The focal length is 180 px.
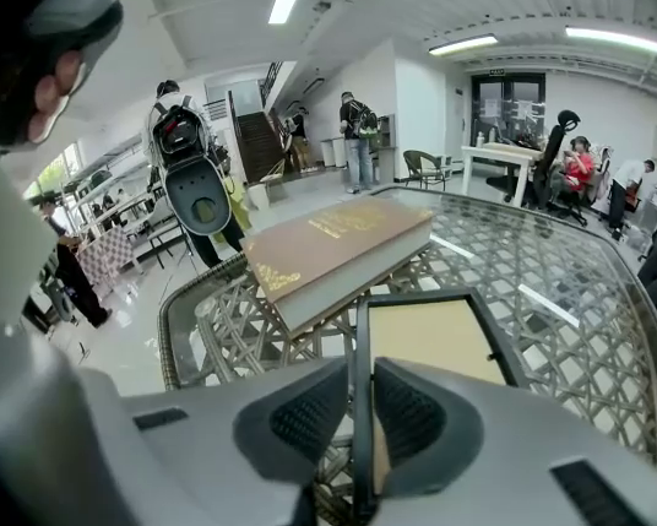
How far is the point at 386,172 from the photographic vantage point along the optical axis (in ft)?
10.380

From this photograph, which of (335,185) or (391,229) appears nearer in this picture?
(391,229)

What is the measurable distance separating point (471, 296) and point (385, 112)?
3888 mm

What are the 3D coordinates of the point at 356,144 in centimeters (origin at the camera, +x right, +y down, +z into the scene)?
(37.9, -187.5, 259.1)

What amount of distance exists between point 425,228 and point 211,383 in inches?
10.91

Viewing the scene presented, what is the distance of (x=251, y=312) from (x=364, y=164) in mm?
3201

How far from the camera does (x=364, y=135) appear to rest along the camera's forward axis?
2382mm

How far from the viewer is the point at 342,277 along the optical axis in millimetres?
158

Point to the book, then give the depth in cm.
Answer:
(335, 248), 17.0 cm

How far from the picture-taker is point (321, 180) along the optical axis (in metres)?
3.631

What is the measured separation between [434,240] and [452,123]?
485.5 centimetres

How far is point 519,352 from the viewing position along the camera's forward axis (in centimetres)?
9.3

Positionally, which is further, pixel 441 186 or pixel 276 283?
pixel 441 186

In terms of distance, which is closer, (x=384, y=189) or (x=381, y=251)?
(x=381, y=251)

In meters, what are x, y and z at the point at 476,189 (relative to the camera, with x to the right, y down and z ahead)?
(2.395, -1.259, 2.339)

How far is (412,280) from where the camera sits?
0.632ft

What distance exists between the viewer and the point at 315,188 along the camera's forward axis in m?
3.646

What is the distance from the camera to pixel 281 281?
0.144 m
